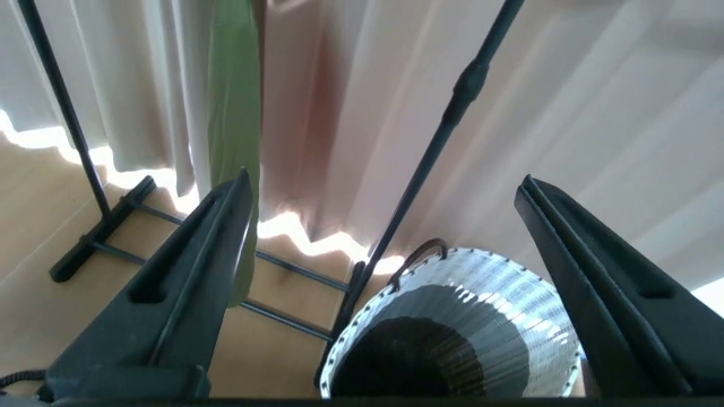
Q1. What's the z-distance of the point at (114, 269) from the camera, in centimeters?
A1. 97.2cm

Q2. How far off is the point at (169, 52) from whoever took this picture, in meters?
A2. 0.776m

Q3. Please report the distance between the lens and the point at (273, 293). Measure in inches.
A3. 41.0in

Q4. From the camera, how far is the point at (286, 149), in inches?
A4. 39.3in

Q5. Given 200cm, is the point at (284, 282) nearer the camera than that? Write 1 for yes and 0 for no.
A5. 1

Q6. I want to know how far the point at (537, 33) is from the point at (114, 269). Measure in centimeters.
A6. 113.1cm

